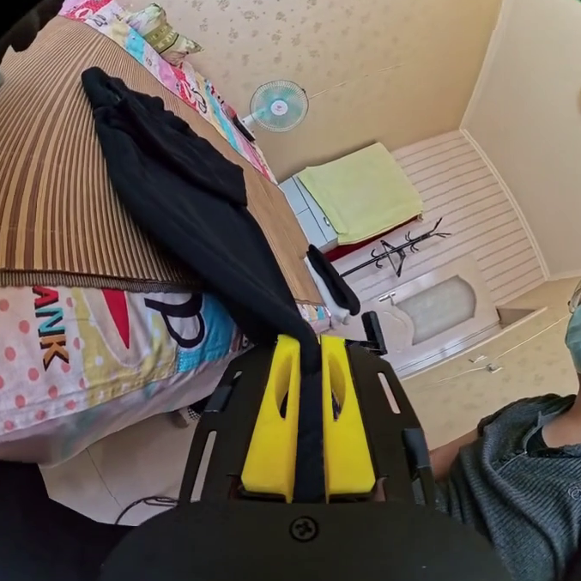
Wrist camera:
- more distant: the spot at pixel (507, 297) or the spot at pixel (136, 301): the spot at pixel (507, 297)
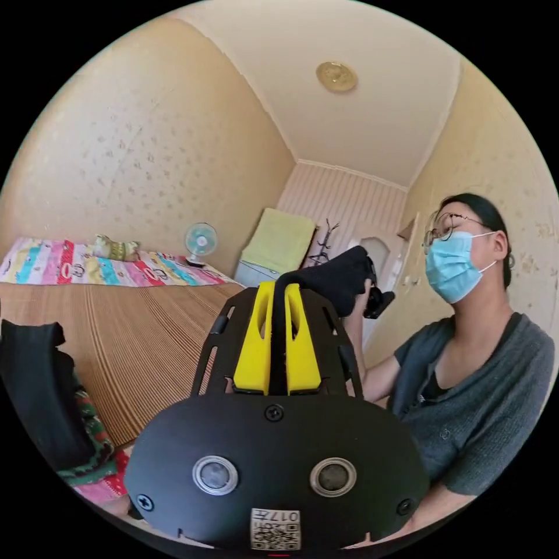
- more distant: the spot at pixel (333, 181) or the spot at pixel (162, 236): the spot at pixel (333, 181)
